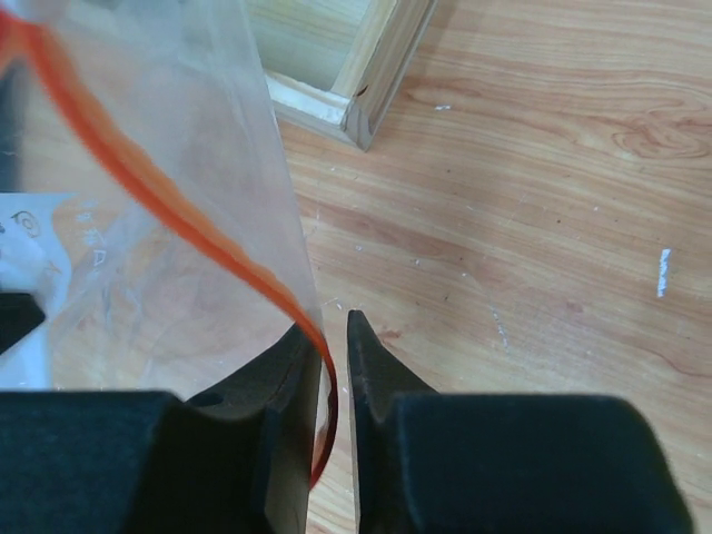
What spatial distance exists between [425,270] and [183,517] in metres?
0.240

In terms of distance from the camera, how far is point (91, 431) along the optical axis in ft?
0.104

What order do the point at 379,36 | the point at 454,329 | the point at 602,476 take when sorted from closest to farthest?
1. the point at 602,476
2. the point at 379,36
3. the point at 454,329

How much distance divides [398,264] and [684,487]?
19.3cm

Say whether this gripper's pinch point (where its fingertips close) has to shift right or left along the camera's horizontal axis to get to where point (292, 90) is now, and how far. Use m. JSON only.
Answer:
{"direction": "left", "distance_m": 0.028}

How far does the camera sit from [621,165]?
0.788 feet

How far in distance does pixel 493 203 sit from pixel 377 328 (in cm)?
10.6

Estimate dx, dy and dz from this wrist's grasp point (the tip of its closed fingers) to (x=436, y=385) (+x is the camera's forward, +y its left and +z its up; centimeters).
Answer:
(11.7, -5.8, -5.5)

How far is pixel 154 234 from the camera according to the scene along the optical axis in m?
0.334

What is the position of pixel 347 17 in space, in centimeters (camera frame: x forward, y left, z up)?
(29.0, 0.3, 16.7)

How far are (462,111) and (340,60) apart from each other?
89 millimetres

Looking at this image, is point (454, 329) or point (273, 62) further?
point (273, 62)

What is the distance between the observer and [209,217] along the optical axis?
1.036ft

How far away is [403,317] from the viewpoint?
0.274 metres

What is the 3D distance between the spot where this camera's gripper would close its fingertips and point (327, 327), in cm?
14.3

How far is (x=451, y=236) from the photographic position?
0.267 m

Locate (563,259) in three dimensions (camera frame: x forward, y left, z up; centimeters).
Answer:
(24.7, -12.1, 0.3)

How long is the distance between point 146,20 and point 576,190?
1.064 feet

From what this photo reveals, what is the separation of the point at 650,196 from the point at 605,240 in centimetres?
3.3

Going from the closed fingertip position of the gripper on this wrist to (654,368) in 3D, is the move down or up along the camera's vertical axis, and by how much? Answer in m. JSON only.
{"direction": "down", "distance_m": 0.037}

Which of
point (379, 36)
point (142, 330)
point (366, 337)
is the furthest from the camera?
point (142, 330)

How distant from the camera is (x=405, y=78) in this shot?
281 mm

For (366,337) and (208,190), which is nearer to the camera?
(366,337)

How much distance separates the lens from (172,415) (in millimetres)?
37

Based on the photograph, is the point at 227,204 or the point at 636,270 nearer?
the point at 636,270

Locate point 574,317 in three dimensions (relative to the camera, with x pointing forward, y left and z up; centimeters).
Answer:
(24.4, -12.6, -3.0)

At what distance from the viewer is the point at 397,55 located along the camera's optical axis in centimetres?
25.8
